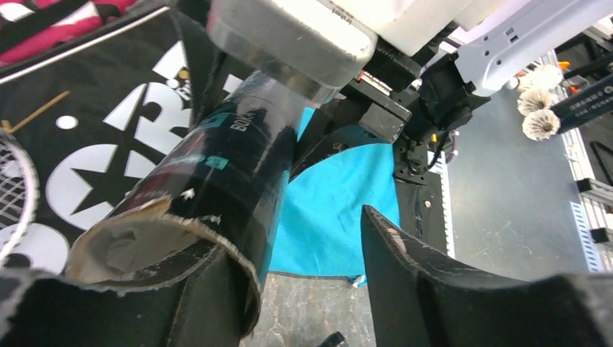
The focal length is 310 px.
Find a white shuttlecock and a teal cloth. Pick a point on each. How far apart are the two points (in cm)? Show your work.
White shuttlecock: pixel (541, 122), depth: about 67.8 cm
Teal cloth: pixel (348, 182), depth: about 42.1 cm
Gap in the image plane: about 47.2 cm
Depth gap = 67.8 - 42.1 = 25.7 cm
Total distance = sqrt(gap in the image plane^2 + depth gap^2) = sqrt(47.2^2 + 25.7^2) = 53.7 cm
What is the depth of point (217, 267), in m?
0.087
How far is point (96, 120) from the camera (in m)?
0.333
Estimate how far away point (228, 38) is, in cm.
8.2
